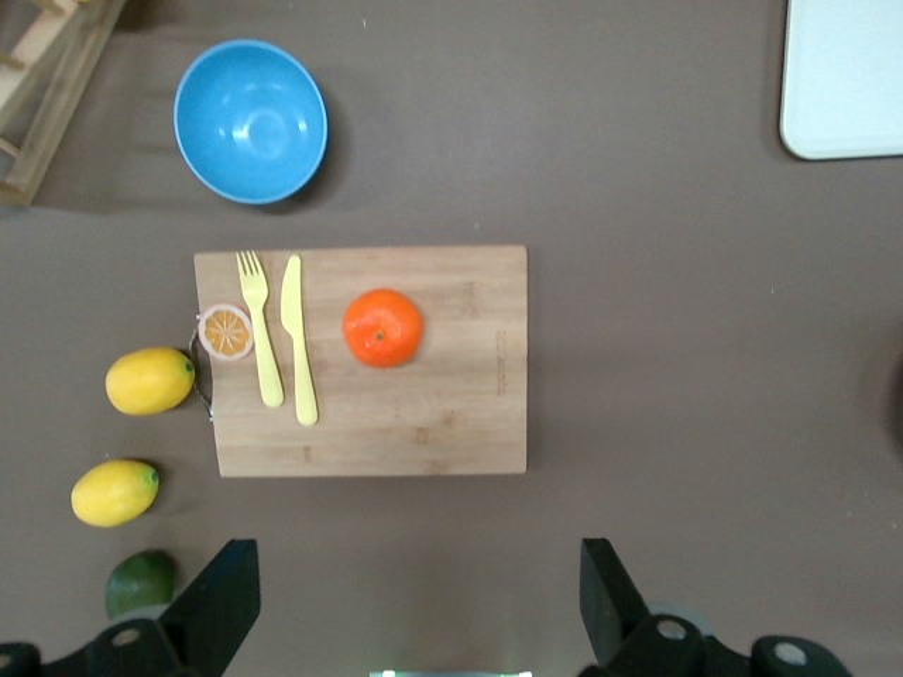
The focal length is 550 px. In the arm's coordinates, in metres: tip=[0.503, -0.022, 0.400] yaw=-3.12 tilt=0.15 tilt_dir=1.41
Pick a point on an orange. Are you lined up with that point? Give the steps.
Orange: pixel (381, 323)
Spot straight below the gripper: (456, 315)
Error right in the image ≈ -0.066 m
Error up in the image ≈ 0.004 m
Image right, in the arm's axes = (cos(yaw), sin(yaw)) = (cos(-3.12), sin(-3.12)) = (-1.000, -0.022)
Image up, in the arm's axes = (-sin(yaw), cos(yaw)) = (0.022, -1.000)
Move = error right × image right + error up × image up = -0.066 × (-1.000, -0.022) + 0.004 × (0.022, -1.000) = (0.066, -0.003) m
Target = tip + move = (0.503, -0.022) + (0.066, -0.003) = (0.569, -0.025) m
Length of the move = √(0.066² + (-0.003)²) = 0.066 m
Lined up (within 0.02 m)? 0.066 ≥ 0.02, so no
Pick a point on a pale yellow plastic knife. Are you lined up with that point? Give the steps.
Pale yellow plastic knife: pixel (292, 306)
Spot straight below the gripper: (456, 315)
Error right in the image ≈ -0.163 m
Error up in the image ≈ 0.014 m
Image right, in the arm's axes = (cos(yaw), sin(yaw)) = (cos(-3.12), sin(-3.12)) = (-1.000, -0.022)
Image up, in the arm's axes = (-sin(yaw), cos(yaw)) = (0.022, -1.000)
Move = error right × image right + error up × image up = -0.163 × (-1.000, -0.022) + 0.014 × (0.022, -1.000) = (0.163, -0.010) m
Target = tip + move = (0.503, -0.022) + (0.163, -0.010) = (0.666, -0.032) m
Length of the move = √(0.163² + (-0.010)²) = 0.163 m
Lined up (within 0.02 m)? 0.163 ≥ 0.02, so no
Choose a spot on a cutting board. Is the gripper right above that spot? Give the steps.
Cutting board: pixel (446, 412)
Spot straight below the gripper: (456, 315)
Error right in the image ≈ -0.012 m
Error up in the image ≈ -0.101 m
Image right, in the arm's axes = (cos(yaw), sin(yaw)) = (cos(-3.12), sin(-3.12)) = (-1.000, -0.022)
Image up, in the arm's axes = (-sin(yaw), cos(yaw)) = (0.022, -1.000)
Move = error right × image right + error up × image up = -0.012 × (-1.000, -0.022) + (-0.101) × (0.022, -1.000) = (0.010, 0.101) m
Target = tip + move = (0.503, -0.022) + (0.010, 0.101) = (0.513, 0.079) m
Length of the move = √(0.010² + 0.101²) = 0.101 m
Lined up (within 0.02 m)? 0.101 ≥ 0.02, so no
